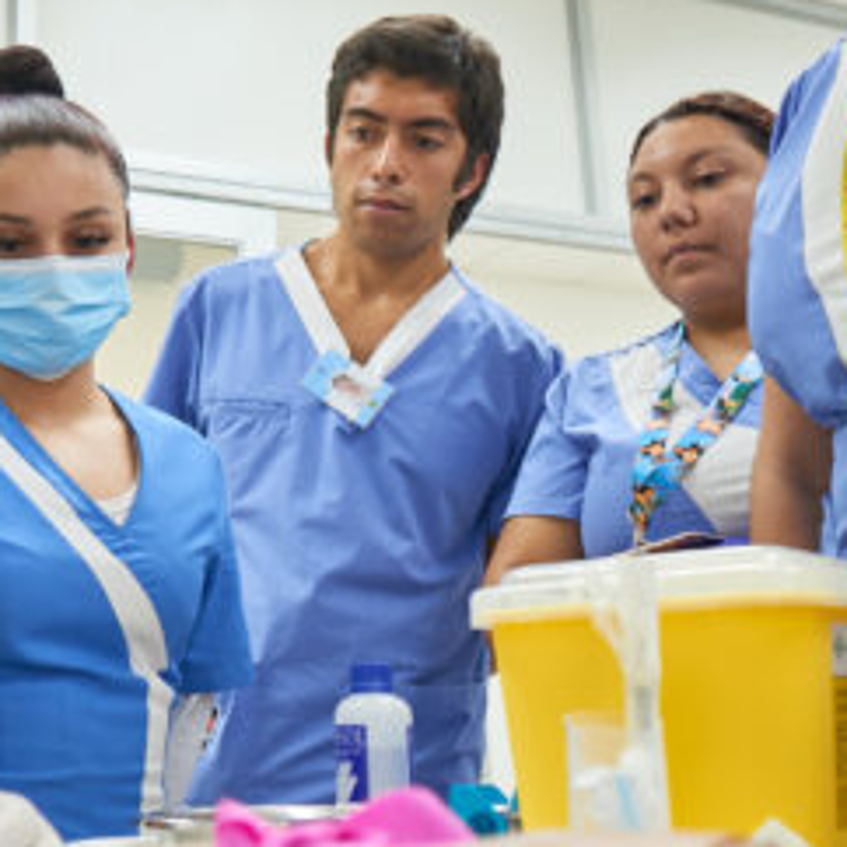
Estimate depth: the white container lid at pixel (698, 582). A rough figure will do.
Approximately 1.0 m.
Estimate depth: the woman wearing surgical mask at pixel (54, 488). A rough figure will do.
Approximately 1.6 m.
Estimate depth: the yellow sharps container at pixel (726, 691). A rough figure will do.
Approximately 0.9 m.
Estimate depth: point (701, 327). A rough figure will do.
Approximately 2.0 m.
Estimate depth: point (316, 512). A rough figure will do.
Approximately 2.0 m.
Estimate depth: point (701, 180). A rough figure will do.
Approximately 2.0 m.
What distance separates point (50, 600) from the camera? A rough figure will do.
Approximately 1.5 m.
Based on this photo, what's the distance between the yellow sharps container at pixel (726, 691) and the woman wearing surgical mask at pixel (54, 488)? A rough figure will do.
Approximately 0.8 m.
